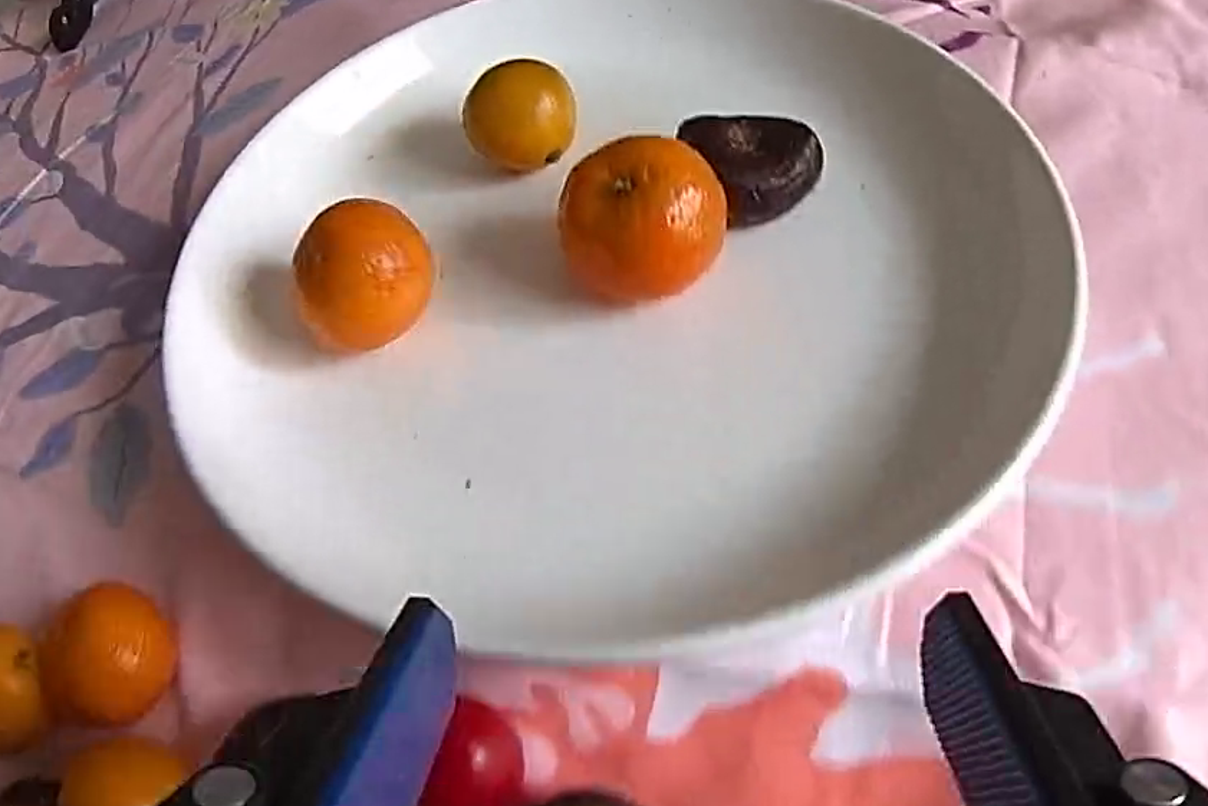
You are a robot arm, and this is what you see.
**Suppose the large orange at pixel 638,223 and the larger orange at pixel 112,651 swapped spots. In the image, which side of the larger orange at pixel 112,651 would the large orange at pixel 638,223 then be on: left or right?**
left

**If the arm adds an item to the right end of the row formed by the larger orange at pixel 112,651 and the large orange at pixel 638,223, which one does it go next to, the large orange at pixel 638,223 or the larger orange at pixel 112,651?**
the large orange

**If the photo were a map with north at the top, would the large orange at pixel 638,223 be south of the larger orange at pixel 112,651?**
no

